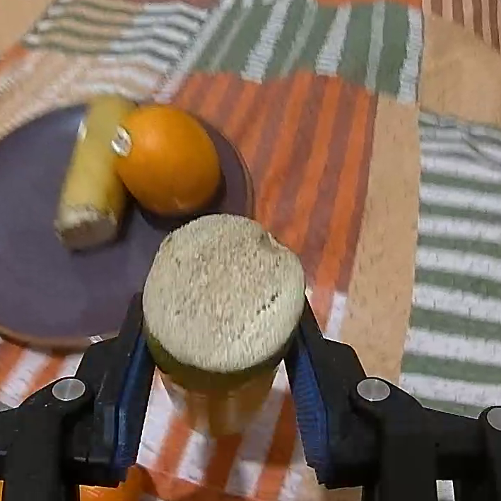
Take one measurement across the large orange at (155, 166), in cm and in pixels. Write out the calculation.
Physical size ≈ 5.4 cm
Edge pixels: (125, 185), (208, 134)
Apparent size = √((208 - 125)² + (185 - 134)²) = 97 px
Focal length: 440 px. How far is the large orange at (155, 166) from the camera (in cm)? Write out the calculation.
Depth = focal length · physical size / apparent size = 440 · 5.4 / 97 = 24.5 cm
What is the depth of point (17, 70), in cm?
39.7
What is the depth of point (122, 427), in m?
0.07
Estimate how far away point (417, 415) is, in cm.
6.6
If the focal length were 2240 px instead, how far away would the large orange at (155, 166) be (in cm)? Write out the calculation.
Depth = focal length · physical size / apparent size = 2240 · 5.4 / 97 = 124.7 cm
